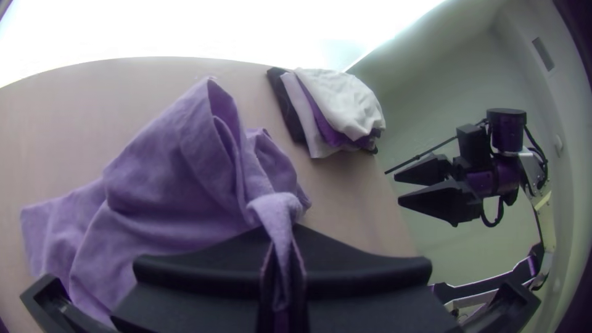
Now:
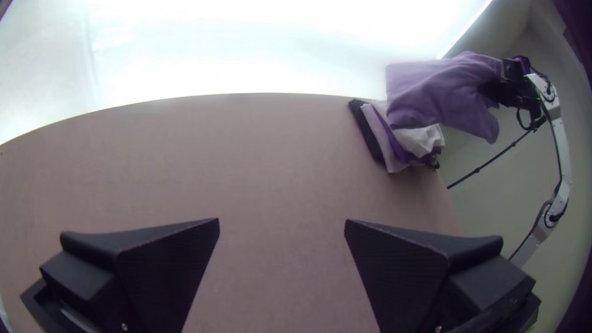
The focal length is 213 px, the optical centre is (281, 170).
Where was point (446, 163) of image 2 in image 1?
[385, 145]
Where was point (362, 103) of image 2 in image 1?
[283, 72]
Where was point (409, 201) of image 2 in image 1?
[338, 193]
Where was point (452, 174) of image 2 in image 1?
[391, 159]
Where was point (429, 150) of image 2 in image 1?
[366, 131]
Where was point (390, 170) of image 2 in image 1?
[314, 154]
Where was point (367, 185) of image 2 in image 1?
hidden
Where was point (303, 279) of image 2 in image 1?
hidden
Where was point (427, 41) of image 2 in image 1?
[375, 17]
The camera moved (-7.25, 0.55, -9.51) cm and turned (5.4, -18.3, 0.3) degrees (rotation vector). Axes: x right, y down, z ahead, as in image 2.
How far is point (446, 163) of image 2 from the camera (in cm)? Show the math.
Same point in image 1: (385, 145)
Lens distortion: too large to triangulate
Depth by eye ≈ 131.6 cm
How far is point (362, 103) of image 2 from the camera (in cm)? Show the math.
Same point in image 1: (283, 72)
Lens distortion: too large to triangulate
Depth by eye ≈ 50.4 cm
